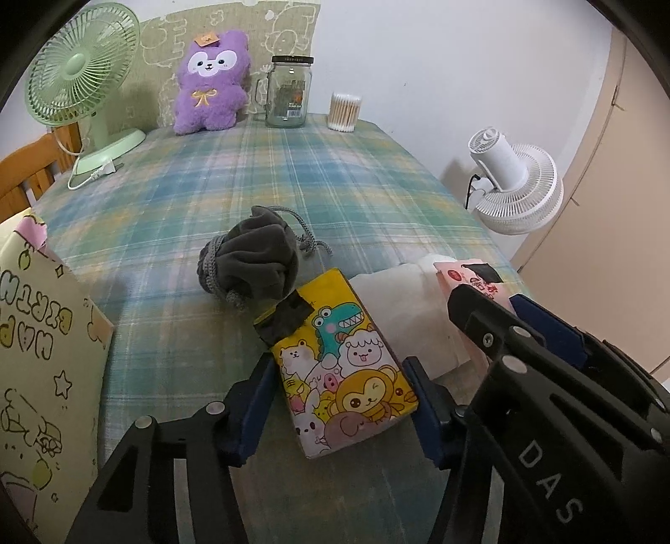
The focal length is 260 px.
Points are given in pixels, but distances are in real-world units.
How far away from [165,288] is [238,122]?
1.345ft

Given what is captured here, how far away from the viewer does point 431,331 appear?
0.434 feet

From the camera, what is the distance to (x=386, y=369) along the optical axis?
9.5 centimetres

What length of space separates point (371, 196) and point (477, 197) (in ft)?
1.538

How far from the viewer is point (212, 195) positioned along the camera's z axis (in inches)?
8.55

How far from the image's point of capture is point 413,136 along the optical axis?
554mm

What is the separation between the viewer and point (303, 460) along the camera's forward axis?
0.333 feet

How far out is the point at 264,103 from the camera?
0.395 metres

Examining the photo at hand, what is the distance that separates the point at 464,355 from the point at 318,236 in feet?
0.447

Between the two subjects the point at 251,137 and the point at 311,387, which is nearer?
the point at 311,387

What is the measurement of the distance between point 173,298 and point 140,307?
0.026 metres

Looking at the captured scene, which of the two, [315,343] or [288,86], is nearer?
[315,343]

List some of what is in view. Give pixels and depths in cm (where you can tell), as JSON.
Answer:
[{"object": "table", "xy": [251, 176], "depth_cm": 24.8}, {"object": "purple plush", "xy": [212, 84]}]

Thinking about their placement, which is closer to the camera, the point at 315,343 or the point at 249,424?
the point at 249,424

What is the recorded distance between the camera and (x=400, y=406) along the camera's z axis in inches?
3.41

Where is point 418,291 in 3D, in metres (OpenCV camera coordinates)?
(0.046, -0.001, 0.142)

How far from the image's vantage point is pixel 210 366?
122 mm

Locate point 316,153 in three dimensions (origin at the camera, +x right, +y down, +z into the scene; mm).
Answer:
(-29, -188, 310)
